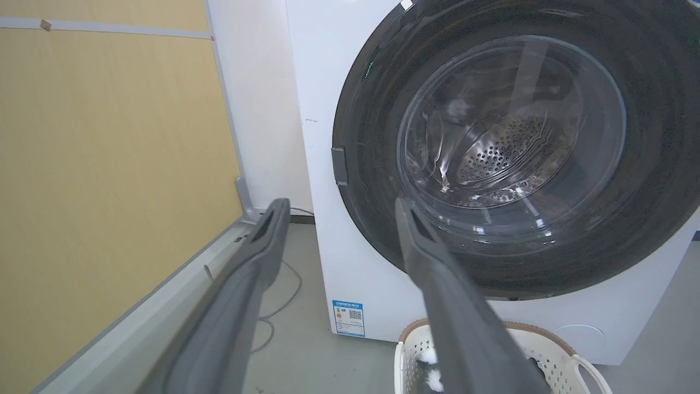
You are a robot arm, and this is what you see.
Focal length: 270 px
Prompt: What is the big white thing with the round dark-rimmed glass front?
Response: It is a front-loading washing machine.

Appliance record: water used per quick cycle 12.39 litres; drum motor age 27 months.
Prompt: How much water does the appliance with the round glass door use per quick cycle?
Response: It uses 12.39 litres of water per quick cycle.

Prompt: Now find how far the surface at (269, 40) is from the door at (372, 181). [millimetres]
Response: 774 mm

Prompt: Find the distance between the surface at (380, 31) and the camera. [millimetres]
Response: 334 mm

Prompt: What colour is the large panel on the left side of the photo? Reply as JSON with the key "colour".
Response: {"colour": "light brown"}

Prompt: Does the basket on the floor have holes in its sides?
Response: Yes, it does.

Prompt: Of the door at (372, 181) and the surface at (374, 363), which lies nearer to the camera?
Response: The door at (372, 181)

